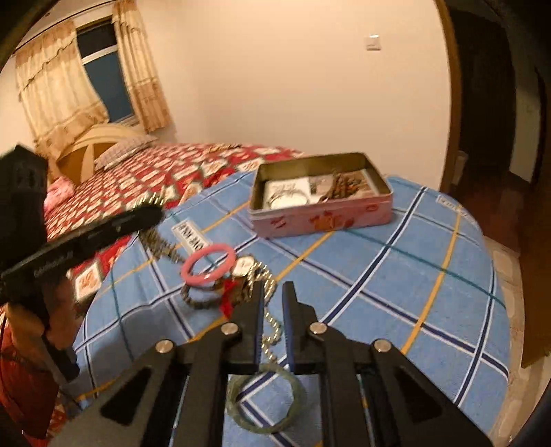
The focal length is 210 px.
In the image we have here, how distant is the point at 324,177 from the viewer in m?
0.375

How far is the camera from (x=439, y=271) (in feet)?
0.589

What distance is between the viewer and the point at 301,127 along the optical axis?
4.608 ft

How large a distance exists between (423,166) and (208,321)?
4.437 ft

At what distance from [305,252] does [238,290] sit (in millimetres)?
97

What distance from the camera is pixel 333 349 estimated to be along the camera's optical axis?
65 mm

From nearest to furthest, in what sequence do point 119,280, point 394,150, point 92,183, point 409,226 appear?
point 409,226
point 119,280
point 394,150
point 92,183

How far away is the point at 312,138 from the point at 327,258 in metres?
1.400

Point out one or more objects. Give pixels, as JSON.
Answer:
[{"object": "pink bangle", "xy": [208, 265]}, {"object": "green bangle", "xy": [266, 401]}]

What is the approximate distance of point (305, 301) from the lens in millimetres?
205

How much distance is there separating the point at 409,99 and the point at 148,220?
1.300 metres

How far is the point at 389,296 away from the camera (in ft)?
0.600

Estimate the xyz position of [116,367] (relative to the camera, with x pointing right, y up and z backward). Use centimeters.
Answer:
(-17.3, -15.1, -15.5)

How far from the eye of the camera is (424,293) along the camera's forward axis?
0.557ft

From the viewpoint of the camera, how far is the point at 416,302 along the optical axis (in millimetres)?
167

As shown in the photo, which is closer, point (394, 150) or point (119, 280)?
point (119, 280)

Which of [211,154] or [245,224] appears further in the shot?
[211,154]

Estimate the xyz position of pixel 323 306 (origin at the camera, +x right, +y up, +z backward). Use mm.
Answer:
(54, -71, -196)
